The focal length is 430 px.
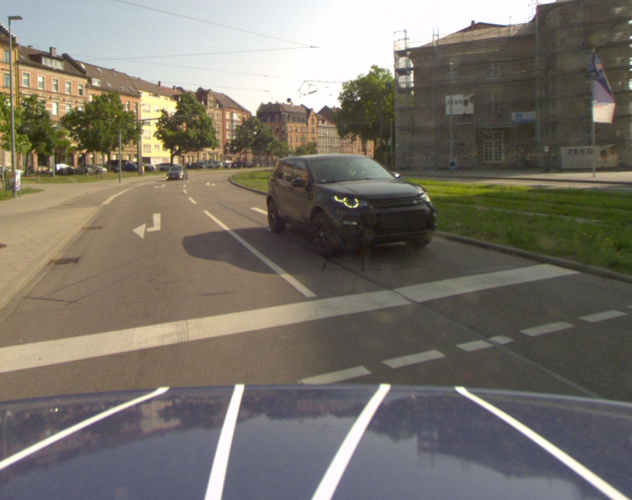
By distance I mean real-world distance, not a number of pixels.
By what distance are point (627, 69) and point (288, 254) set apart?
42.4m

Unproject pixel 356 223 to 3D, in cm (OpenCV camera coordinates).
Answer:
(53, -40, 649)

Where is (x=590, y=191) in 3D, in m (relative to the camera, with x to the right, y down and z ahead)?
(11.67, -2.77, 21.02)

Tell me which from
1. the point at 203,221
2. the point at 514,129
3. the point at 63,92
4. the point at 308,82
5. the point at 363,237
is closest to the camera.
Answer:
the point at 363,237

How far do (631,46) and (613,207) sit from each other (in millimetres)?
34331

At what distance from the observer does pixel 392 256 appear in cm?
777

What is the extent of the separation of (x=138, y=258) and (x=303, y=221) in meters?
3.11

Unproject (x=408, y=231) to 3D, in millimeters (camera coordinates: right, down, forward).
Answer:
(1278, -313, 6659)

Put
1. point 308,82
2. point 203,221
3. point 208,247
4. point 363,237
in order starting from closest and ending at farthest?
point 363,237
point 208,247
point 203,221
point 308,82

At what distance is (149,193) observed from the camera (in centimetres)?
2365

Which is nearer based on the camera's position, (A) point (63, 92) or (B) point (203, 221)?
(B) point (203, 221)

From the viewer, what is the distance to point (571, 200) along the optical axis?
47.7 ft

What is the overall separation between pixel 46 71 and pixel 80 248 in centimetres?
6375

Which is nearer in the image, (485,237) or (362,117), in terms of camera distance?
(485,237)

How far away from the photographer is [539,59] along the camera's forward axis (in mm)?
41981

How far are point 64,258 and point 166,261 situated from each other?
2.16 meters

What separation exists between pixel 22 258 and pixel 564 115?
45.1 meters

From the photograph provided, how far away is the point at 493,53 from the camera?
4264 centimetres

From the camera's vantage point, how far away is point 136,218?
1324 centimetres

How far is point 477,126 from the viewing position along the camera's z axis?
132 feet

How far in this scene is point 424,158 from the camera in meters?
43.5

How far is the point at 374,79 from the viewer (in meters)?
69.9

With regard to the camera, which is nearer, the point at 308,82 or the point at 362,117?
the point at 308,82
